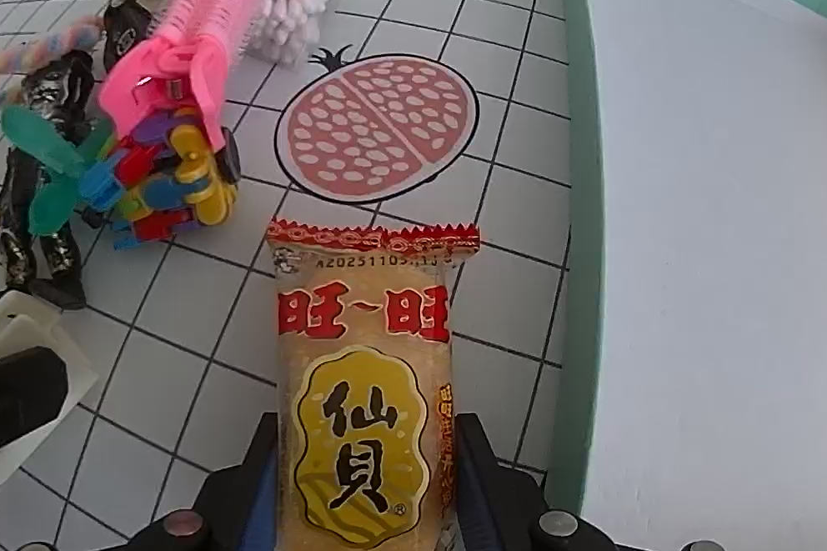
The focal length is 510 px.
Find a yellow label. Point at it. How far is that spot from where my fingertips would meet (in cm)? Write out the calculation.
Where the fingertips would meet: pixel (368, 434), depth: about 12.9 cm
Yellow label: pixel (361, 410), depth: about 10.3 cm
Forward = object depth - fingertip depth = 10.3 - 12.9 = -2.6 cm
Right of the fingertips: about -0.2 cm
Down from the fingertips: about -1.2 cm
Straight-line distance = sqrt(forward^2 + right^2 + down^2) = sqrt((-2.6)^2 + (-0.2)^2 + (-1.2)^2) = 2.9 cm
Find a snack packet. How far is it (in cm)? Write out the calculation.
Location: (365, 474)
Edge pixels: (279, 420), (452, 423)
Apparent size = sqrt((452 - 279)^2 + (423 - 420)^2) = 173 px
True size: about 3.6 cm
Depth = focal length * true size / apparent size = 510 * 3.6 / 173 = 10.6 cm
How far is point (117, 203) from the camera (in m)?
0.128
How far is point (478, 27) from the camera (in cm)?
18.2
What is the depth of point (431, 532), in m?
0.095
